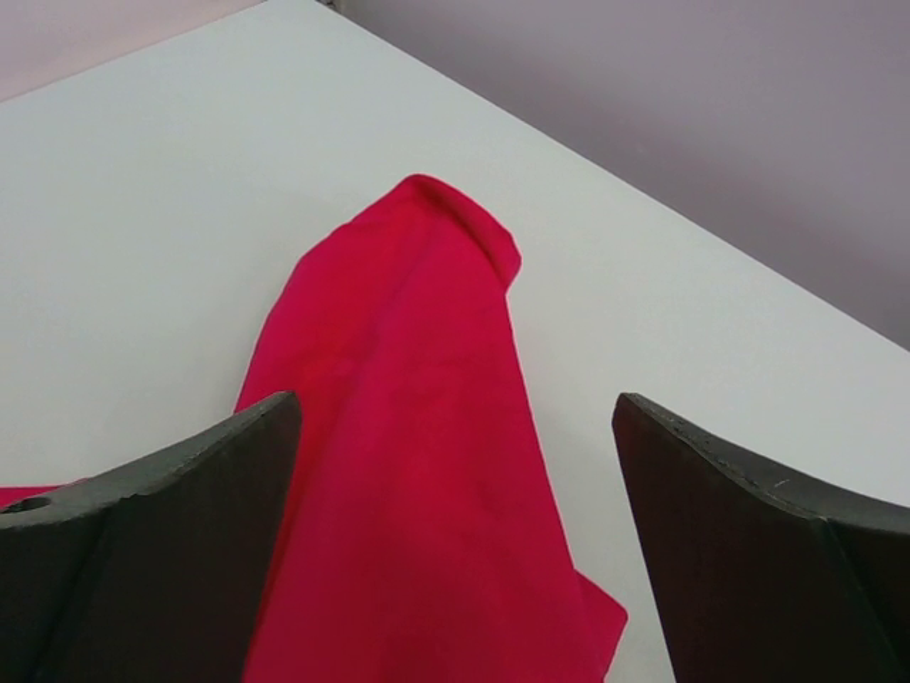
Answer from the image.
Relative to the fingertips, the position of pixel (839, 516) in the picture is lower.
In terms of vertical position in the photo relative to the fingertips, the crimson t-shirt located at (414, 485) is further down.
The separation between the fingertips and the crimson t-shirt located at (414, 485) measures 0.11 m.
